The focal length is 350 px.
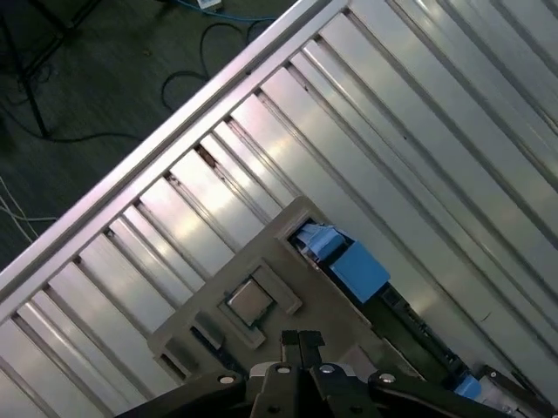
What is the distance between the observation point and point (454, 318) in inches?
13.49

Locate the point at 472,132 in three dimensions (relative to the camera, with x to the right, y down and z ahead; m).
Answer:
(0.196, -0.081, 0.345)

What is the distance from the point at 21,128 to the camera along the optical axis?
3.799 feet

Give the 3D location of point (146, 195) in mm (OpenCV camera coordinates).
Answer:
(-126, -17, 335)

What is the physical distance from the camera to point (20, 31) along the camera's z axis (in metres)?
1.143

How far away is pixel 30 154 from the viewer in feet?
3.814

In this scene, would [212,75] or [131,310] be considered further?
[212,75]

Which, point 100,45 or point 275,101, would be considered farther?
point 100,45

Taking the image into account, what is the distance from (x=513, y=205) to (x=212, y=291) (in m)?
0.311

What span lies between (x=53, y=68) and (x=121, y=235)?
1.143 meters

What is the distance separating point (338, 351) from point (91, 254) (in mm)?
257

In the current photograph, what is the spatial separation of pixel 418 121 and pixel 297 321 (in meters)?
0.230

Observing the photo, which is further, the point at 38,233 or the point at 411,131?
the point at 38,233

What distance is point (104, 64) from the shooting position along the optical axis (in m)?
1.166

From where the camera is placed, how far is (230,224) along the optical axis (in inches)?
13.27

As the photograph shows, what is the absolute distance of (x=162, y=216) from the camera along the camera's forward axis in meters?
0.335

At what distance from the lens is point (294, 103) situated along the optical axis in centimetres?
34.0

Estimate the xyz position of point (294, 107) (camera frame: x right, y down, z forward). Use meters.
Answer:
(0.017, -0.104, 0.340)

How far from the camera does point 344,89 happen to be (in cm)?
34.2

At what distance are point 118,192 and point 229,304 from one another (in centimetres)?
15.3

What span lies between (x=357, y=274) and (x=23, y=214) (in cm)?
133.8
